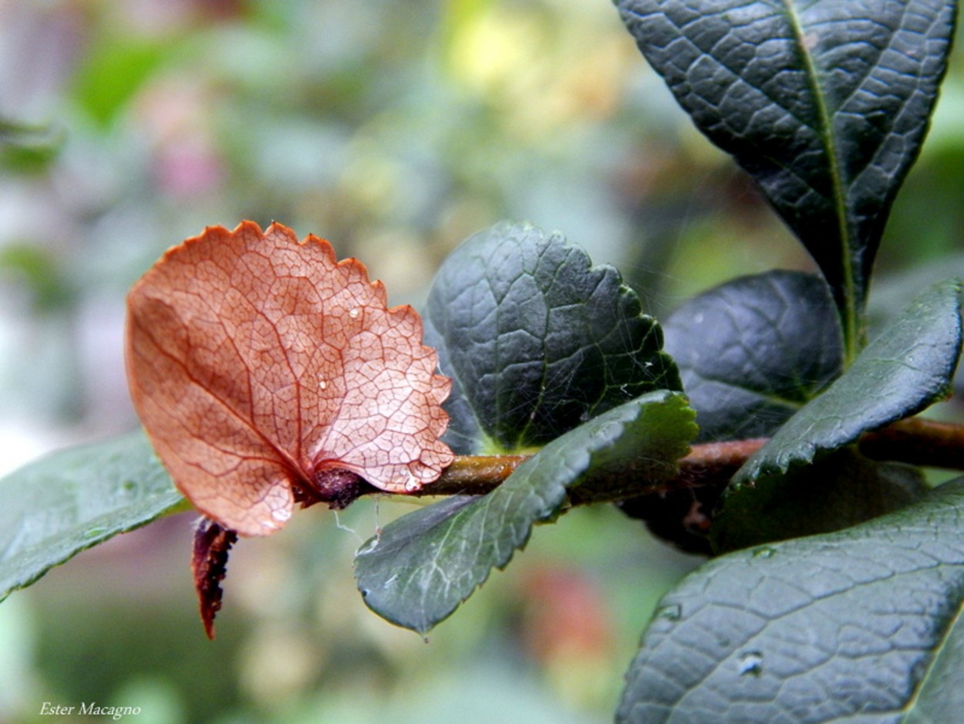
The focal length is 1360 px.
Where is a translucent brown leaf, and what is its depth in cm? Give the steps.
Pixel: (281, 377)
Opposite edges: (133, 291), (439, 473)
Apparent size = √((439 − 133)² + (473 − 291)²) = 356 px
True size ≈ 2.6 cm
Depth = focal length × true size / apparent size = 1360 × 2.6 / 356 = 9.9 cm
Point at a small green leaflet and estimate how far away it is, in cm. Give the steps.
Pixel: (536, 340)
Opposite edges: (426, 309), (679, 380)
Apparent size = √((679 − 426)² + (380 − 309)²) = 263 px
True size ≈ 2.0 cm
Depth = focal length × true size / apparent size = 1360 × 2.0 / 263 = 10.3 cm
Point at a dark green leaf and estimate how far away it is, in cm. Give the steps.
Pixel: (511, 512)
Opposite edges: (366, 601), (685, 404)
Apparent size = √((685 − 366)² + (601 − 404)²) = 375 px
True size ≈ 2.5 cm
Depth = focal length × true size / apparent size = 1360 × 2.5 / 375 = 9.1 cm
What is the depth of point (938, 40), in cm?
11.2
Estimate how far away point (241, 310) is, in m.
0.096
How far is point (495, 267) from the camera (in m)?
0.105
